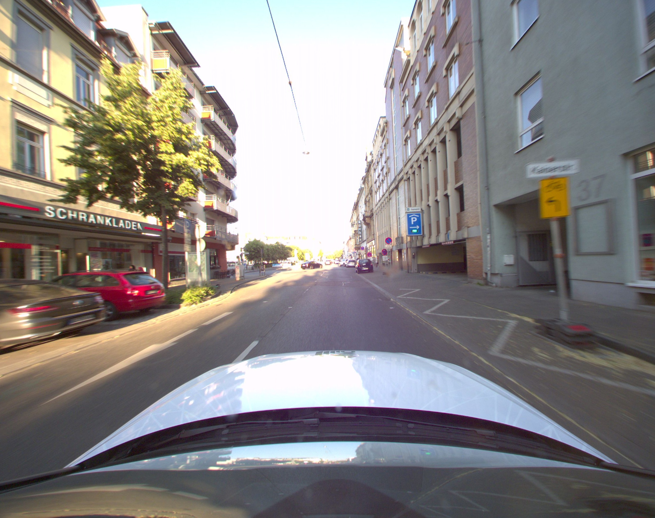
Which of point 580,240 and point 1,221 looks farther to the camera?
point 1,221

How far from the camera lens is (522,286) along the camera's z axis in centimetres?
930

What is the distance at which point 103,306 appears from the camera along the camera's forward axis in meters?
5.95

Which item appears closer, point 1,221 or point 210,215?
point 1,221

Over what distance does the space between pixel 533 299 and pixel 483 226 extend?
414 centimetres

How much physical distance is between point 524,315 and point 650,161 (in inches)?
167

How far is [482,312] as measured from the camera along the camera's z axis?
6.28m

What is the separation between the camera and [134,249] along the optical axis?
1532 cm

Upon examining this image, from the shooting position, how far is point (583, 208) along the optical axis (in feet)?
20.1

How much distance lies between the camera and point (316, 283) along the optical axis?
16304 mm

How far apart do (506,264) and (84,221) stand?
18055mm

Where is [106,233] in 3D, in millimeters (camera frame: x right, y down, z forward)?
(-10920, -1146, 11861)

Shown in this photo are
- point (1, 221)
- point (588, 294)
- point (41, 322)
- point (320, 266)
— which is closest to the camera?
point (41, 322)

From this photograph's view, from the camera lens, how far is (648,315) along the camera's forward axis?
4789mm

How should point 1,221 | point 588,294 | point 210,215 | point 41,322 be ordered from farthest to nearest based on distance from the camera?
point 210,215, point 1,221, point 588,294, point 41,322

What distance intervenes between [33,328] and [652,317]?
11.6m

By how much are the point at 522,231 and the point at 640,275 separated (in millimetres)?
4521

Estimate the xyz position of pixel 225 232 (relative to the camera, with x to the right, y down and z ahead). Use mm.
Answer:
(-11992, -2783, 27605)

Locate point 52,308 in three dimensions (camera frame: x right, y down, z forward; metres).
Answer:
(-5.65, 1.02, 4.95)

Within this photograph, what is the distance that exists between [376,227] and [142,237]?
30288 mm

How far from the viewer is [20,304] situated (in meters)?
4.68

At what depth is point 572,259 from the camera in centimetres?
645

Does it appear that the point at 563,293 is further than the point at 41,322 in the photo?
Yes
